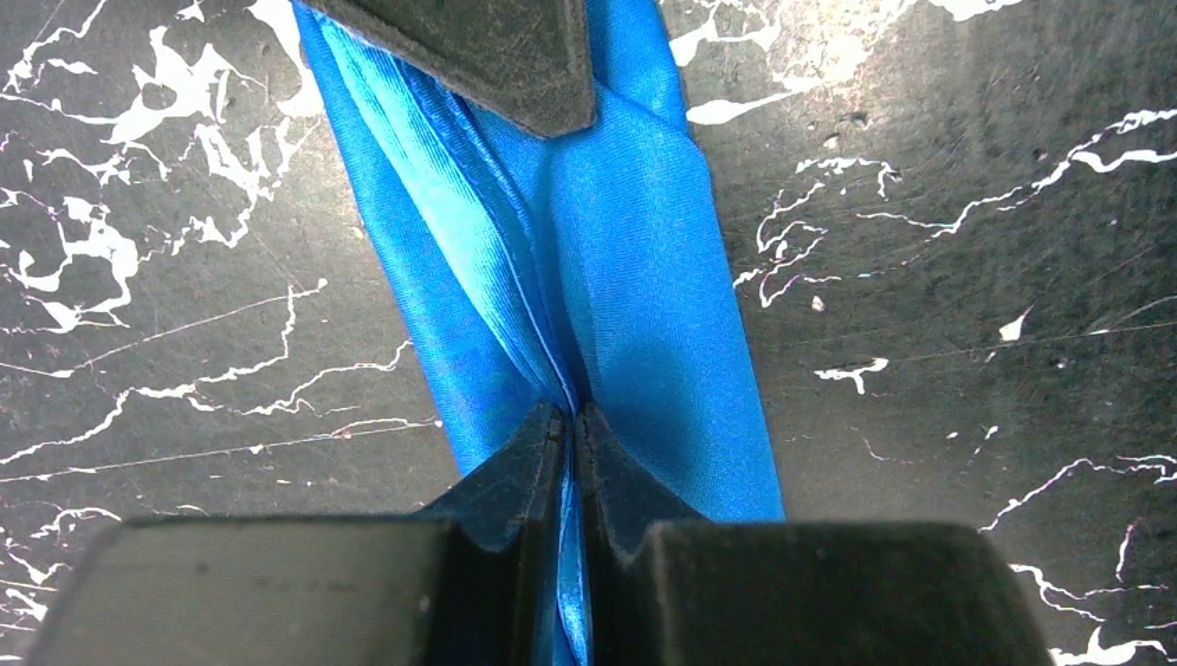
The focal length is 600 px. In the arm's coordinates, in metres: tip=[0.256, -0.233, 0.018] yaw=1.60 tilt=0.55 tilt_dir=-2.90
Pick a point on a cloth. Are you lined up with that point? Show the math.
Cloth: pixel (550, 243)
Spot straight below the gripper: (571, 399)
Gap right in the picture ≈ -0.004 m
Gap up in the picture ≈ 0.042 m
Picture right, in the arm's axes = (cos(yaw), sin(yaw)) = (cos(1.60), sin(1.60)) = (-0.029, 1.000)
Picture up, in the arm's axes = (-sin(yaw), cos(yaw)) = (-1.000, -0.029)
Move = gap right × picture right + gap up × picture up = -0.004 × (-0.029, 1.000) + 0.042 × (-1.000, -0.029) = (-0.042, -0.005) m
New position = tip + move = (0.256, -0.233) + (-0.042, -0.005) = (0.214, -0.238) m
Length of the move = √((-0.042)² + (-0.005)²) = 0.042 m
Lined up (within 0.02 m)? 0.042 ≥ 0.02, so no
